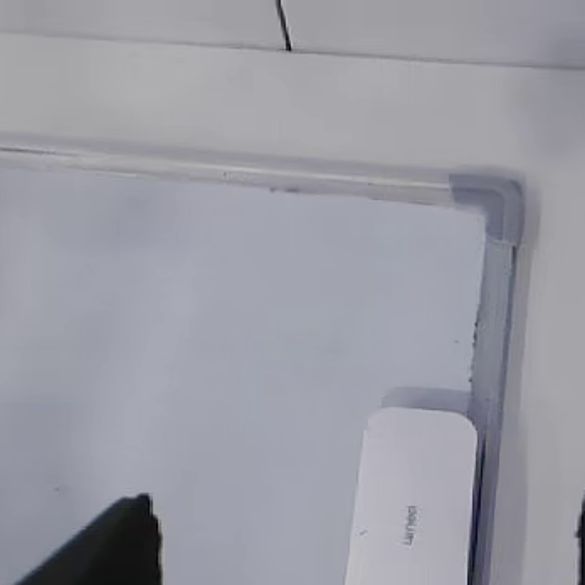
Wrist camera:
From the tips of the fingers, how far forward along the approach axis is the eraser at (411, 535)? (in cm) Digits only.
24.9

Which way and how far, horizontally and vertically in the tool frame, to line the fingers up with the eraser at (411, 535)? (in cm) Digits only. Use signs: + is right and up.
(2.8, -17.7)

